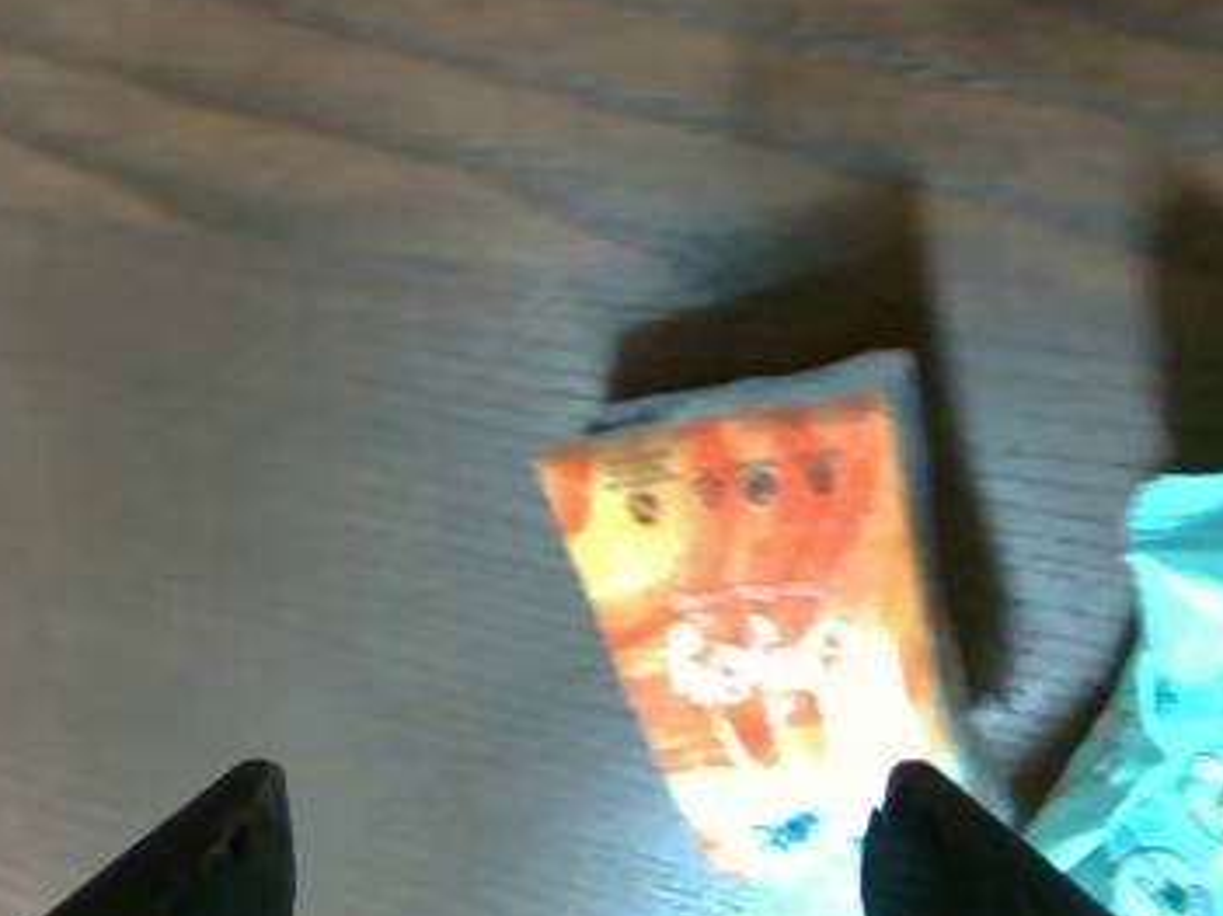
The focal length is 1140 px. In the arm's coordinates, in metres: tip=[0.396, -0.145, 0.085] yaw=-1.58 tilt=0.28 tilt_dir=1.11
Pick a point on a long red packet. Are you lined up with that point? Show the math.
Long red packet: at (733, 496)
Where the gripper would land: (684, 534)
Gap right in the image ≈ 0.006 m
Gap up in the image ≈ 0.006 m
Image right, in the arm's axes = (cos(yaw), sin(yaw)) = (cos(-1.58), sin(-1.58)) = (-0.009, -1.000)
Image up, in the arm's axes = (-sin(yaw), cos(yaw)) = (1.000, -0.009)
Move = gap right × image right + gap up × image up = 0.006 × (-0.009, -1.000) + 0.006 × (1.000, -0.009) = (0.006, -0.006) m
New position = tip + move = (0.396, -0.145) + (0.006, -0.006) = (0.402, -0.151) m
Length of the move = √(0.006² + (-0.006)²) = 0.008 m
Lined up (within 0.02 m)? 0.008 < 0.02, so yes
